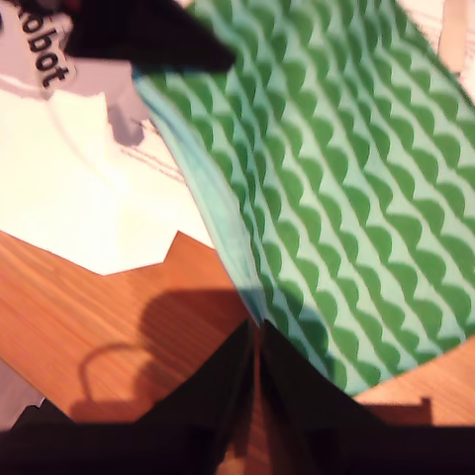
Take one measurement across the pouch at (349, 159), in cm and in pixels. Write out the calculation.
True span ≈ 17.9 cm
Edge pixels: (222, 260), (454, 77)
Span in the image = sqrt((454 - 222)^2 + (260 - 77)^2) = 295 px
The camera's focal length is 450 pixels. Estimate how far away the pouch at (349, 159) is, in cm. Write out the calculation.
Distance = focal length * true span / span in the image = 450 * 17.9 / 295 = 27.3 cm
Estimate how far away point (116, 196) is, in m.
0.29
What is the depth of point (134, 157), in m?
0.29
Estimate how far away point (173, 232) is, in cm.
27.7
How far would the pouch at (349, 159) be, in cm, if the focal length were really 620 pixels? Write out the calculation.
Distance = focal length * true span / span in the image = 620 * 17.9 / 295 = 37.6 cm
